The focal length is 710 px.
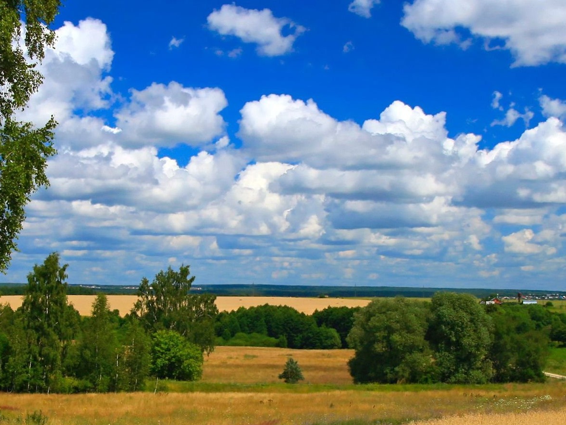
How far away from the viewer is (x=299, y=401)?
5233 cm

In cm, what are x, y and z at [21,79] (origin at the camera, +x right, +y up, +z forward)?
(-508, 257, 1398)

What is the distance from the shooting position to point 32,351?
198 feet

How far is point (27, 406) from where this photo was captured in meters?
41.8

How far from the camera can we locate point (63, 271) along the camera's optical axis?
5920 centimetres

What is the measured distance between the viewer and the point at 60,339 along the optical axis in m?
61.3

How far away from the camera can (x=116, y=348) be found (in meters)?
66.3

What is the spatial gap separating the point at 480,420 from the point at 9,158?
24.5 metres

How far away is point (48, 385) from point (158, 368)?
1648cm

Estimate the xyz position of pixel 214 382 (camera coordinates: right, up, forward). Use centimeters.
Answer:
(-715, -1777, 7328)

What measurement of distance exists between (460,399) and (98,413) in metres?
31.7

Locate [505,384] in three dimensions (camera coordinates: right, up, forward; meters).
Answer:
(24.36, -18.85, 76.94)

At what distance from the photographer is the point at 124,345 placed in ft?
221

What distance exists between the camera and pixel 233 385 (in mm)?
70716

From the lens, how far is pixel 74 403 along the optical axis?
44.8 metres
